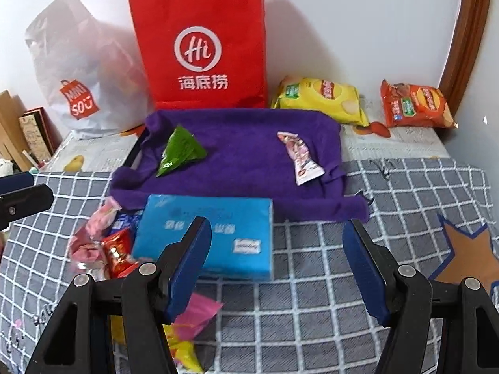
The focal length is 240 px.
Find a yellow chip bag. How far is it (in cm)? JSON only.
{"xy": [336, 99], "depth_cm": 45.5}
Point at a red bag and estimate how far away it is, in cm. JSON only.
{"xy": [200, 32], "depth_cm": 33.5}
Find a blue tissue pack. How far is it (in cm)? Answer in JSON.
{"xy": [239, 252], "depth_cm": 22.4}
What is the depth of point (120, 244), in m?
0.238
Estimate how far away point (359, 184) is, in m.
0.349
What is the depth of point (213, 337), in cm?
20.2
